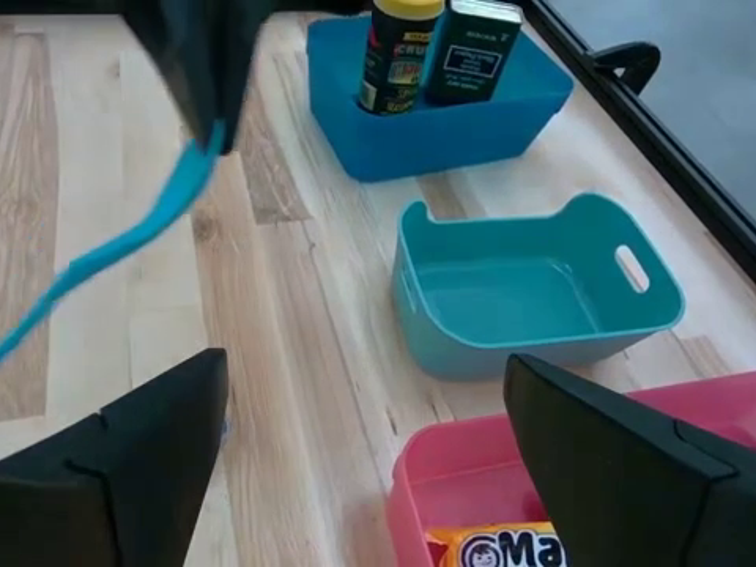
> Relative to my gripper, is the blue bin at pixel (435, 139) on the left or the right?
Right.
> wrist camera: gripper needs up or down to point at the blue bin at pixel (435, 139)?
Up.
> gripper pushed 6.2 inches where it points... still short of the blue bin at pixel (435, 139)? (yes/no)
Yes.
